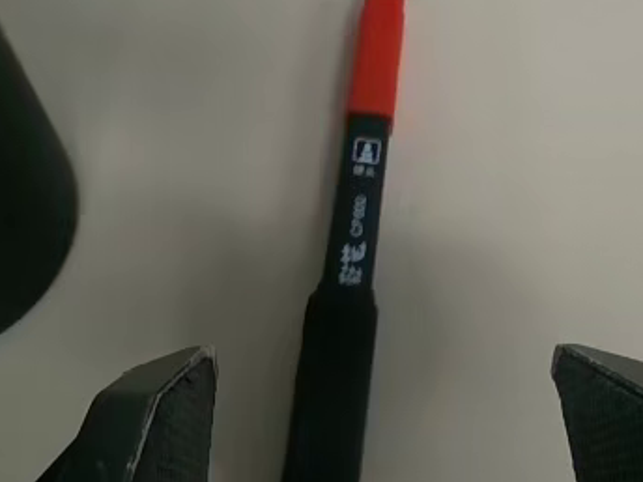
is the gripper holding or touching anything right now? No, it's open and empty
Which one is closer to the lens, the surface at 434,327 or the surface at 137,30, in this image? surface at 434,327
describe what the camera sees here A pen or marker with a black body and a red end lies on a plain pale surface, with small white print on its side. Two dark gripper fingers show at the bottom left and right, and a dark rounded shape comes in from the left edge.
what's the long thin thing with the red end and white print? A pen or marker
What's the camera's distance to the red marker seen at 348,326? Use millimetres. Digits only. 135
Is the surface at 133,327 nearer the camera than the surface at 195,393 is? no
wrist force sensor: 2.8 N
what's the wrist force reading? 2.8 N
